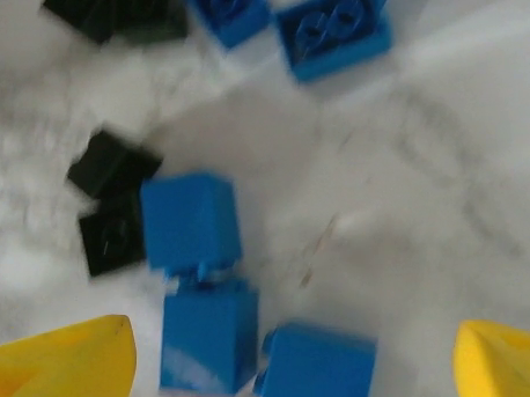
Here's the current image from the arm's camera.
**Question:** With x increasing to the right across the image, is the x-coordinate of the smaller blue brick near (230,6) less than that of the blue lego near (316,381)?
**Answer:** Yes.

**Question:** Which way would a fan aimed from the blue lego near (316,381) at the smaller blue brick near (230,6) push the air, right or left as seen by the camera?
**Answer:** Left.

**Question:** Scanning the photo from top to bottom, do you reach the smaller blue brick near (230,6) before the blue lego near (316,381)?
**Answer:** Yes.

